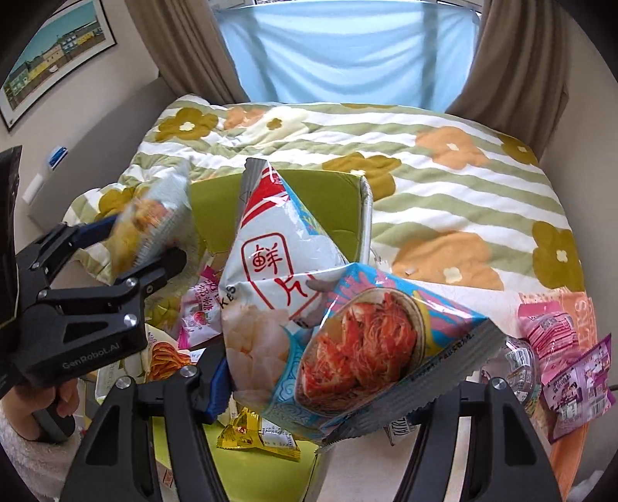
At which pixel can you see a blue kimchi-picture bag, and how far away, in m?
[371,340], 0.067 m

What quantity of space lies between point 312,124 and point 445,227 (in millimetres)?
655

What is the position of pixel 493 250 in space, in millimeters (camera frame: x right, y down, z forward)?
(466, -32, 470)

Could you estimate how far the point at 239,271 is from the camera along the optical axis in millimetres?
93

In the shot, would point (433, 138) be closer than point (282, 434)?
No

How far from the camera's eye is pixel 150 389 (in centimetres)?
6.6

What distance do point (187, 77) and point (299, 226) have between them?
58.73 inches

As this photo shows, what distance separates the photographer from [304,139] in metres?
0.806

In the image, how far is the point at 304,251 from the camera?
0.091 metres

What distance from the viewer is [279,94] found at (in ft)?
3.824

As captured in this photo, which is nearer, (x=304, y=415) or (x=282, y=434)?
(x=304, y=415)

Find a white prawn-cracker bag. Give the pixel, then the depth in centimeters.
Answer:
[278, 247], 9.2 centimeters

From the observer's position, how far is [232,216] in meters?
0.309

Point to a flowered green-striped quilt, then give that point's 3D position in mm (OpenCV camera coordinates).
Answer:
(444, 185), at (397, -226, 590)

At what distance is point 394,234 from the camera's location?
0.521 meters

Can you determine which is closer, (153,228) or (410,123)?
(153,228)

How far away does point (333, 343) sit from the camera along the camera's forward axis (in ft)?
0.240

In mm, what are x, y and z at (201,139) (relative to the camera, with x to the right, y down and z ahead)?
(-463, -534, 850)

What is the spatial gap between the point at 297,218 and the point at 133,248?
0.119 metres

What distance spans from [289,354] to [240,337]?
2.1 cm
